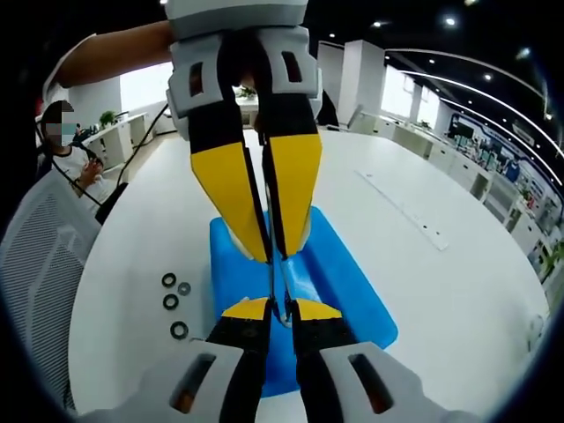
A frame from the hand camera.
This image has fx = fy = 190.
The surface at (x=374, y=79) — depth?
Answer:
About 314.7 cm.
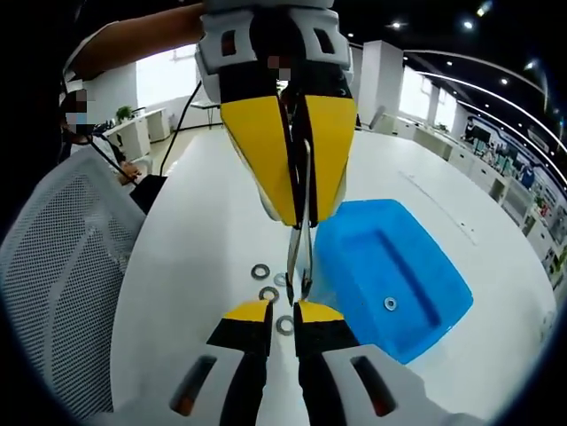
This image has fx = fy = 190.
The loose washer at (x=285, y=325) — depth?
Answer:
About 14.4 cm.
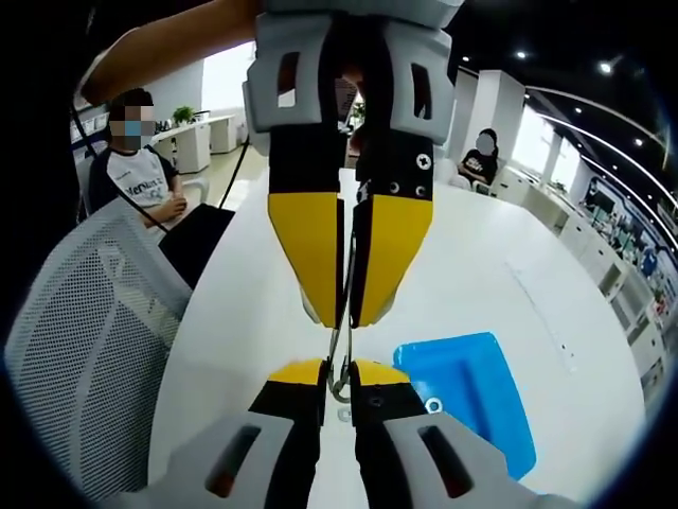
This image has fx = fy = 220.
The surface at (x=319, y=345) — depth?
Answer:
About 22.7 cm.
